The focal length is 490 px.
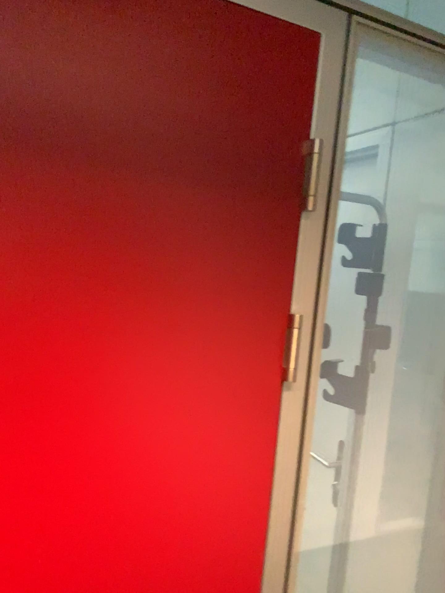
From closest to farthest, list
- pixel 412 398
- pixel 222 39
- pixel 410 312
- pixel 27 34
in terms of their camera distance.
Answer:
pixel 27 34, pixel 222 39, pixel 410 312, pixel 412 398

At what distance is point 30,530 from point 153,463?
20cm

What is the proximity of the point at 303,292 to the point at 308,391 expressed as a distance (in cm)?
19

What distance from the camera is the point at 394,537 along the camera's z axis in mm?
1139

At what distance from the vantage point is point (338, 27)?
2.82 feet

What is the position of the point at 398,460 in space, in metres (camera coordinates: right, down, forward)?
(0.49, 0.47, 1.36)

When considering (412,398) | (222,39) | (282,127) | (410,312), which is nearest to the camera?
(222,39)

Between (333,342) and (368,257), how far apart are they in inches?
13.9

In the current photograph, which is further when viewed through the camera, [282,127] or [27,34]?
[282,127]

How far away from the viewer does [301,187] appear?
0.86 meters

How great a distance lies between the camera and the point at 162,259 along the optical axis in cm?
76

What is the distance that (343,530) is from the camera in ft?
4.34

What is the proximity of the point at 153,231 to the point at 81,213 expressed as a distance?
0.11 m

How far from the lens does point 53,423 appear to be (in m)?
0.72

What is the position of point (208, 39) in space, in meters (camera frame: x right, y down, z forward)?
(-0.02, -0.39, 0.76)

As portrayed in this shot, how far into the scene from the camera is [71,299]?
71 cm

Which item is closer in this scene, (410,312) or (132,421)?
(132,421)

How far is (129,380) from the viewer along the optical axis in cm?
76

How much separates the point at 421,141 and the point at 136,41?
669 millimetres

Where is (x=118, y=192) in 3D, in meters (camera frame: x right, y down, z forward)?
(-0.15, -0.14, 0.72)

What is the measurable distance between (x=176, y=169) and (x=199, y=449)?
18.1 inches

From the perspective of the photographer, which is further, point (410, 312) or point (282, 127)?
point (410, 312)

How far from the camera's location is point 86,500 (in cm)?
75
